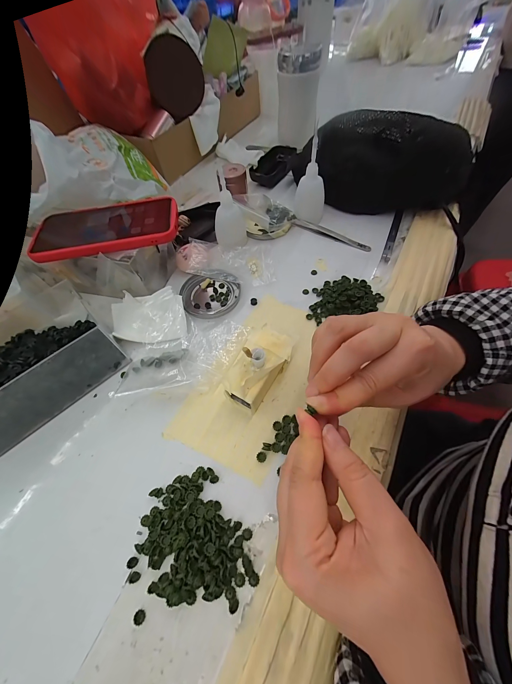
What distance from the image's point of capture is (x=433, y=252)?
1.151ft

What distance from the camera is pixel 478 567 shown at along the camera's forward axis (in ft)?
0.543

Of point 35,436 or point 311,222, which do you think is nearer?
point 35,436

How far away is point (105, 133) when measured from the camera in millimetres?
348

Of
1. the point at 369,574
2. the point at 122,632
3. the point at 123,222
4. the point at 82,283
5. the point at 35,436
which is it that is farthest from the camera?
the point at 82,283

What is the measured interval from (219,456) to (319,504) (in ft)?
0.416

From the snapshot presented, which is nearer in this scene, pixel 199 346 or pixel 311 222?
pixel 199 346

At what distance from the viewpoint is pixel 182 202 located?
1.525 ft

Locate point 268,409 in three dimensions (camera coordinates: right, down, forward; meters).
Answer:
(0.012, 0.067, 0.258)

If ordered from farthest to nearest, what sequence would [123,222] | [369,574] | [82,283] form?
[82,283]
[123,222]
[369,574]

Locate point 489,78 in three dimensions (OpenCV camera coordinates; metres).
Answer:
(0.635, -0.715, 0.700)

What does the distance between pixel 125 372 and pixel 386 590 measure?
283mm

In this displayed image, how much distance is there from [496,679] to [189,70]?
736 millimetres

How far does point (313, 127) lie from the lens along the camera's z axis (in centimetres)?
54.0

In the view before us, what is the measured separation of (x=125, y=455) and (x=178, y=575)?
0.110 meters

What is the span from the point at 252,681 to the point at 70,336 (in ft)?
1.058

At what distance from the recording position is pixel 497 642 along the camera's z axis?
5.45 inches

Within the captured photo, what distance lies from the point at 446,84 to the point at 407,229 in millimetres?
662

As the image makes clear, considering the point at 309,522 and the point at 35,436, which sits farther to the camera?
the point at 35,436

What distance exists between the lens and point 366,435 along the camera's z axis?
0.238m

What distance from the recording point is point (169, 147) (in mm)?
468

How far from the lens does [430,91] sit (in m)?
0.693

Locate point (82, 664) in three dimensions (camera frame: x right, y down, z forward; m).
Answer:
(-0.120, 0.222, 0.178)
